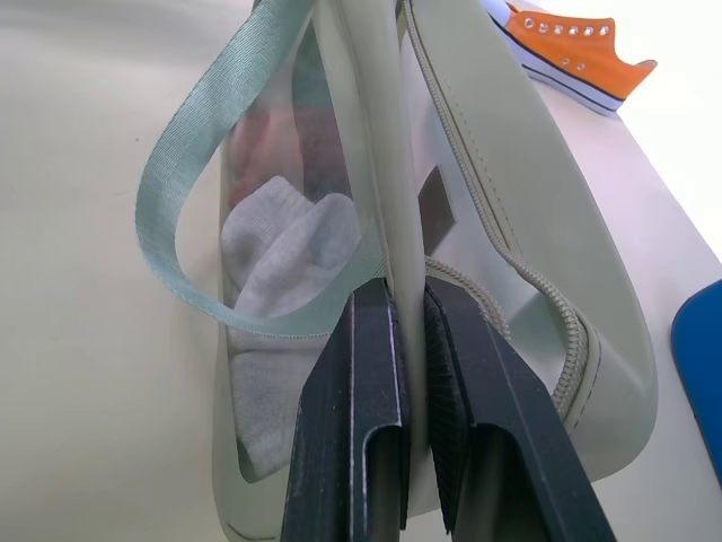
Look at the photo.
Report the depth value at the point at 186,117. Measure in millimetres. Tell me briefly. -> Depth: 130mm.
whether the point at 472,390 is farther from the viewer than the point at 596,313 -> no
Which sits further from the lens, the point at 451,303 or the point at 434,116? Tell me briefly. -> The farther one is the point at 434,116.
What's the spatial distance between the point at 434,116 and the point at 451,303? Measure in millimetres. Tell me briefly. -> They're about 70mm apart.
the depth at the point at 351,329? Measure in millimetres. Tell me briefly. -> The camera is 70mm from the point at 351,329.
